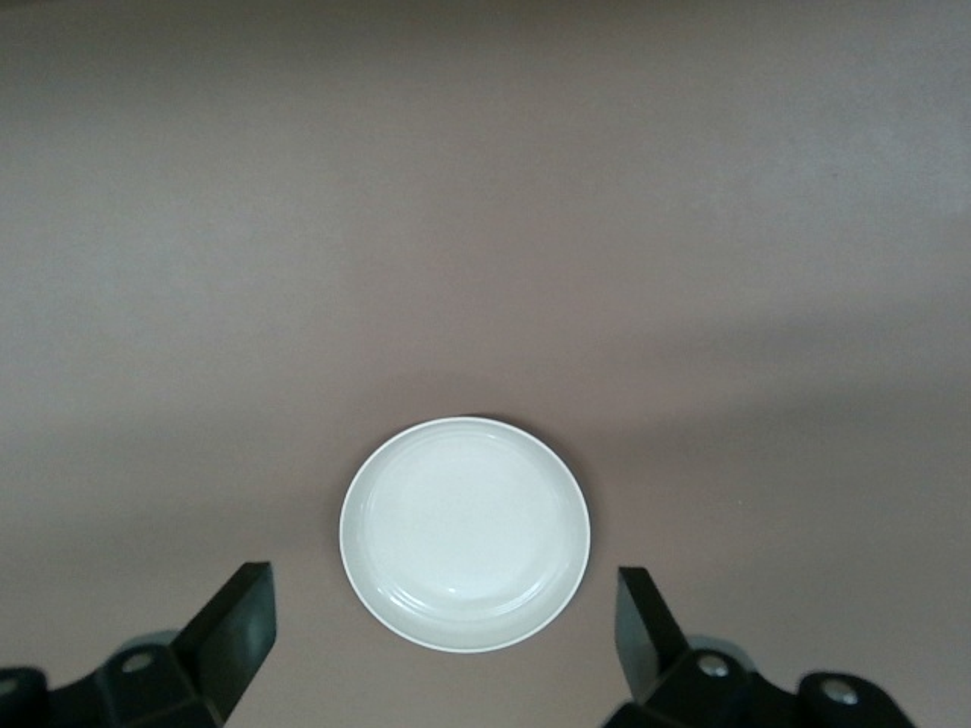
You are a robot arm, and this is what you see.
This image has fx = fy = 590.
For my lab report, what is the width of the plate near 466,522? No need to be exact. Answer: approximately 20 cm
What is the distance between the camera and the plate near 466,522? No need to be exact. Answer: approximately 48 cm
